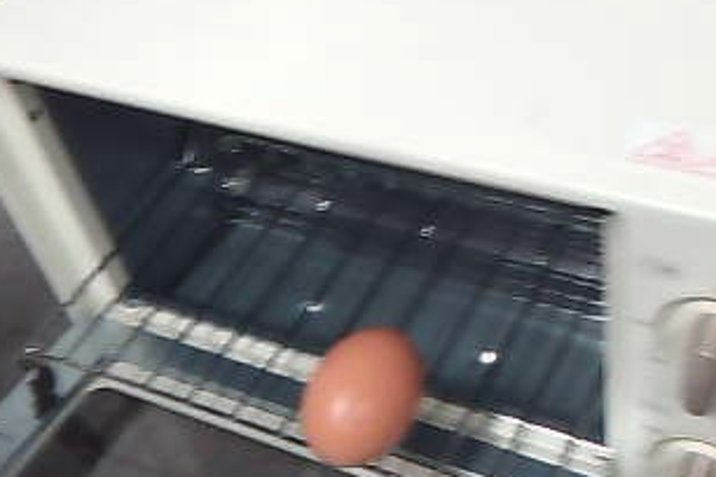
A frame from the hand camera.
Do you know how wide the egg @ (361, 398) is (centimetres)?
The egg @ (361, 398): about 4.3 centimetres.
